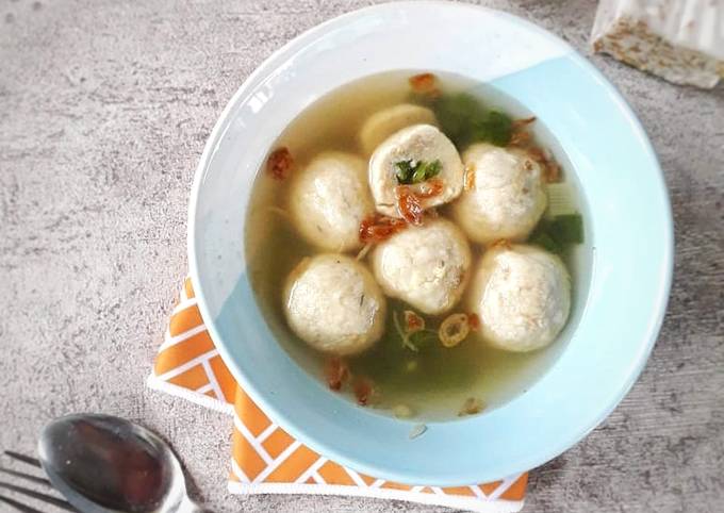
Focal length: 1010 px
Operator: Do you know how wide the white meatball at pixel (x=521, y=297) is?
Robot: approx. 42 mm
